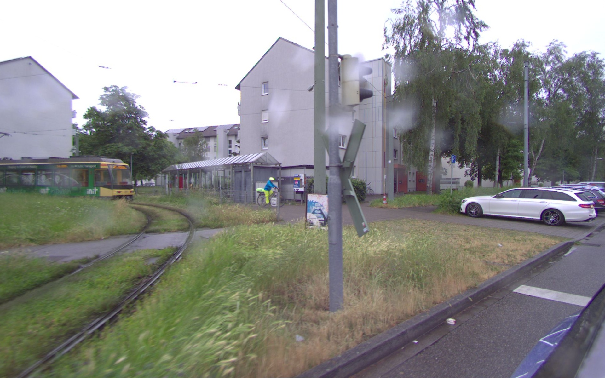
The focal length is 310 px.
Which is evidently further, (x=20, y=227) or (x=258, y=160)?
(x=258, y=160)

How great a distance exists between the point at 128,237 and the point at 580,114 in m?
48.3

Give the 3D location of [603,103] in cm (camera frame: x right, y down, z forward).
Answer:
(3352, -873, 3442)

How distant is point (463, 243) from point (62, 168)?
1050 inches

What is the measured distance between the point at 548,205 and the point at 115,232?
1576 cm

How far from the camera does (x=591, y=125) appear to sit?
3703 centimetres

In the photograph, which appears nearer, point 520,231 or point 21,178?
point 520,231

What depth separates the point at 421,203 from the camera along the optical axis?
19112 millimetres

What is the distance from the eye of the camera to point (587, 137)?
125ft

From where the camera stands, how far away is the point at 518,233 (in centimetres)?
951

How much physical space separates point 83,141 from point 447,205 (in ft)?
126

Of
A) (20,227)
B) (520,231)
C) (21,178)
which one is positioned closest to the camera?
(20,227)

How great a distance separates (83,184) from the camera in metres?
22.8

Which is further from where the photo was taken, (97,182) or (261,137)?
(261,137)

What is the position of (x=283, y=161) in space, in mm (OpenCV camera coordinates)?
(-1453, -2174, 29604)

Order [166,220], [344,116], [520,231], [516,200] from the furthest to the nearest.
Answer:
[516,200] > [166,220] > [520,231] > [344,116]

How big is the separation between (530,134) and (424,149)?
45.7 ft

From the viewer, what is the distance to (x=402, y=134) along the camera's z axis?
21397mm

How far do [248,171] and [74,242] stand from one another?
1272 centimetres

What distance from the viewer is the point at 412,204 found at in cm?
1852

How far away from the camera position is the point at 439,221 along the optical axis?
12365 millimetres

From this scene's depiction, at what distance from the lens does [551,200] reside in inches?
494

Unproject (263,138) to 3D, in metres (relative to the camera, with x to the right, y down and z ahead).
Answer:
(-3.49, -4.52, 31.46)
